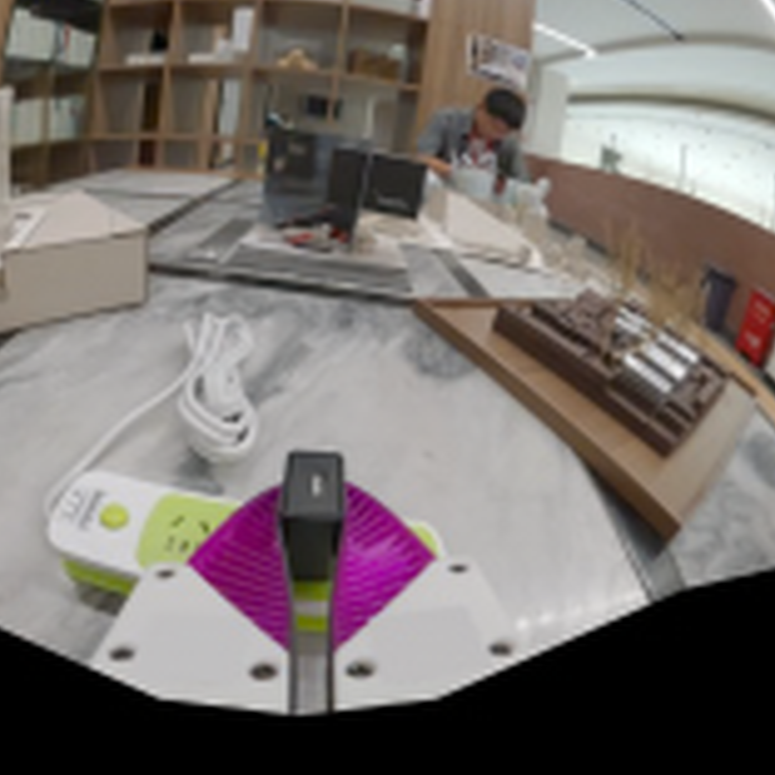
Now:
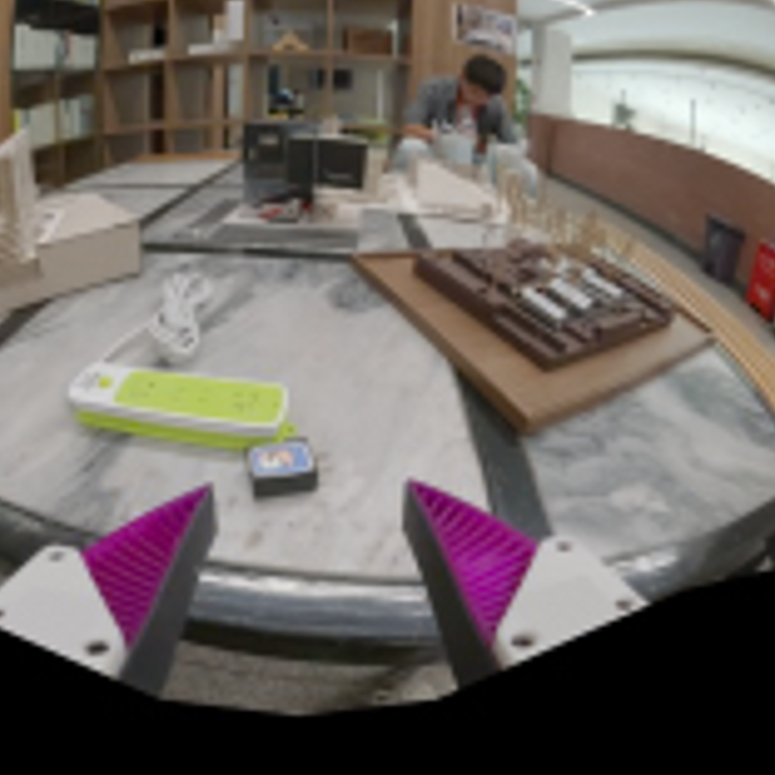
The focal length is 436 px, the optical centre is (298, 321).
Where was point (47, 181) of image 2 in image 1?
[26, 182]
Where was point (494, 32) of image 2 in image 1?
[508, 67]
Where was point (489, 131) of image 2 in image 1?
[503, 168]
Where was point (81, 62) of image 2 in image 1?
[77, 59]
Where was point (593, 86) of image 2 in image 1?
[584, 129]
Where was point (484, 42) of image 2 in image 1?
[497, 76]
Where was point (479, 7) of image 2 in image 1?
[494, 40]
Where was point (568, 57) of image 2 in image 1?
[563, 98]
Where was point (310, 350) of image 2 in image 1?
[414, 442]
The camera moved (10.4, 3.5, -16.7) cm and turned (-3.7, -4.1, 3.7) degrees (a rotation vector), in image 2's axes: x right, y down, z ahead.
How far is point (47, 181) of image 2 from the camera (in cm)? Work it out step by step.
Match in image 1: (26, 182)
Lens distortion: too large to triangulate
Depth by eye: about 239.4 cm
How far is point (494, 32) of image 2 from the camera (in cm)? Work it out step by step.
Match in image 1: (508, 67)
Lens distortion: too large to triangulate
Depth by eye: about 222.2 cm
